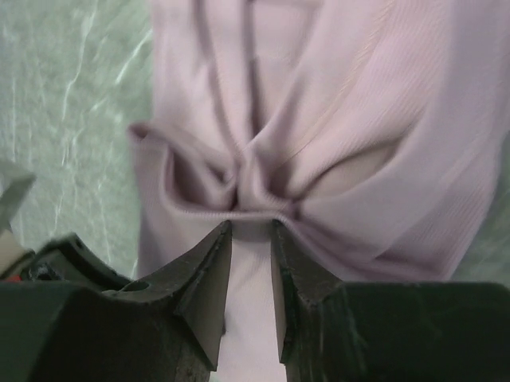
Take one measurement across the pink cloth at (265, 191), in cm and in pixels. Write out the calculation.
Physical size ≈ 17.5 cm
Edge pixels: (139, 191), (492, 191)
Apparent size = 492 − 139 = 353 px
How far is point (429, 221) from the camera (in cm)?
11.9
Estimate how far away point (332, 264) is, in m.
0.138
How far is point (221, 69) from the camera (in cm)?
15.0
